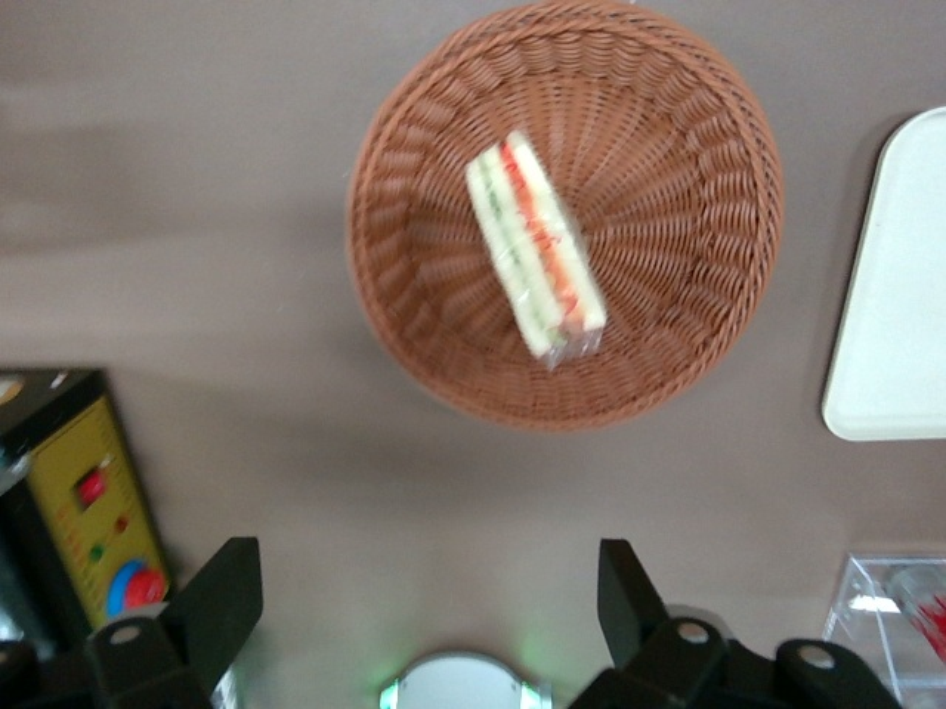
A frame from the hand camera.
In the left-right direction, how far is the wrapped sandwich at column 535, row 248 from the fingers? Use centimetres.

5.0 cm right

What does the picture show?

A robot gripper's view looking down at a wrapped sandwich in a round woven basket, with a white tray, a black and yellow device and a clear container partly visible around it.

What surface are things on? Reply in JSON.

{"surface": "plain, smooth greyish-beige surface"}

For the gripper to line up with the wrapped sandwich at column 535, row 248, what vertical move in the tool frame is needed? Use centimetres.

8.9 cm up

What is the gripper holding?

The gripper isn't holding anything between its open fingers.

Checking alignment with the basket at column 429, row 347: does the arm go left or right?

Left

